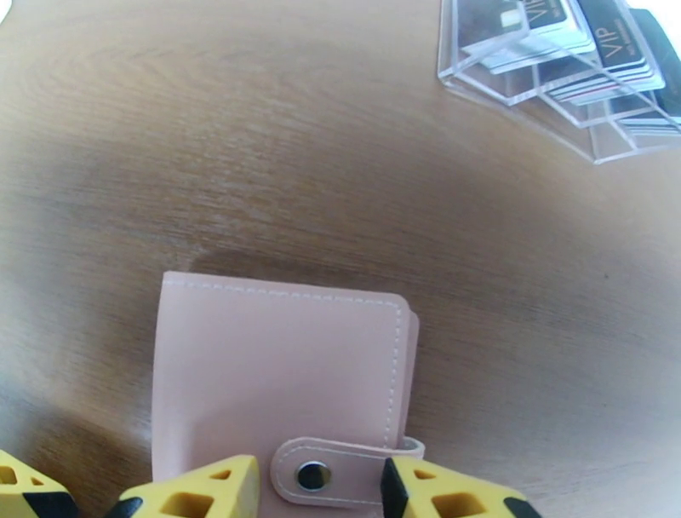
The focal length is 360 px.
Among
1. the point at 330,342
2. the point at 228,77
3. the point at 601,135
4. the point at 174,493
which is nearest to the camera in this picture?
the point at 174,493

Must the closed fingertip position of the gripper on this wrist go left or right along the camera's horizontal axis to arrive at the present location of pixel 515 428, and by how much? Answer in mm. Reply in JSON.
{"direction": "right", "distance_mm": 69}

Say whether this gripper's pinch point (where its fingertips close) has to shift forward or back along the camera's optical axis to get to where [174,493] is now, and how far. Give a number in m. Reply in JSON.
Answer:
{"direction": "back", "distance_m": 0.026}

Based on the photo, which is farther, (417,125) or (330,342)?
(417,125)

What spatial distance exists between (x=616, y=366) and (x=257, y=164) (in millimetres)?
185

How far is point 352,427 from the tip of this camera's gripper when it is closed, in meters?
0.010

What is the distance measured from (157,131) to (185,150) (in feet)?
0.052

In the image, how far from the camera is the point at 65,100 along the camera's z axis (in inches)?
4.21

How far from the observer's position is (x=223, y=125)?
115 mm

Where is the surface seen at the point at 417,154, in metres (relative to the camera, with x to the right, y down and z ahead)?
(0.030, -0.047, 0.123)

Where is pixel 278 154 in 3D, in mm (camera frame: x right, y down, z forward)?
(-19, -44, 116)

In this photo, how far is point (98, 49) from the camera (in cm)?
11.0

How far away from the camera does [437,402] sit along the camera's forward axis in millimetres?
116

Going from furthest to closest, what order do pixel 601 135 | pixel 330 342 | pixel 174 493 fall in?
1. pixel 601 135
2. pixel 330 342
3. pixel 174 493

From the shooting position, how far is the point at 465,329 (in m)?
0.119

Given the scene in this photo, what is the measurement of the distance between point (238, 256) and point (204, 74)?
7.6cm

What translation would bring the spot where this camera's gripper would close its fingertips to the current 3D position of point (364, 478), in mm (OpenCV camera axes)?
(6, 6, 1)

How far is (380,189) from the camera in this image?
0.120m

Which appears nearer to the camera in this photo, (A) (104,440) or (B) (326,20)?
(A) (104,440)

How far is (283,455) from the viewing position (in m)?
0.088

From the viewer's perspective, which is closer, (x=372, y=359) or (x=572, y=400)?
(x=372, y=359)

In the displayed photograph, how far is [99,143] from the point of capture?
0.355ft

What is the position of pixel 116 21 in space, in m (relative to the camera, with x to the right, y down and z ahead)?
(-0.110, -0.132, 0.113)

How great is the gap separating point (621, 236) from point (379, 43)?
15.1 centimetres

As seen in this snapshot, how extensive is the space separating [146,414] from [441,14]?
216 millimetres

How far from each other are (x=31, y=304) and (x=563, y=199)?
226mm

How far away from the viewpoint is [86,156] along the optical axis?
10.7 cm
